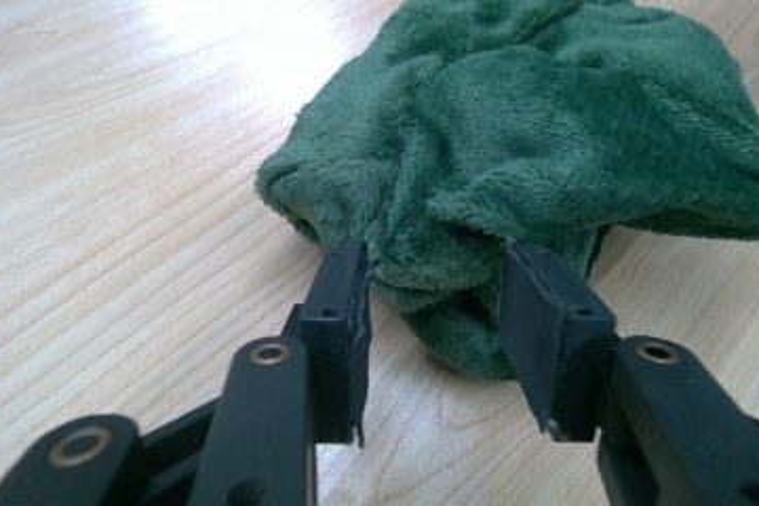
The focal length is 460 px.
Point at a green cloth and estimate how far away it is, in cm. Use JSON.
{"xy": [530, 121], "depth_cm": 10.8}
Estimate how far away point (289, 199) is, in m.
0.132
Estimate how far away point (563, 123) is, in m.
0.096
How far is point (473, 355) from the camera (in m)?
0.123
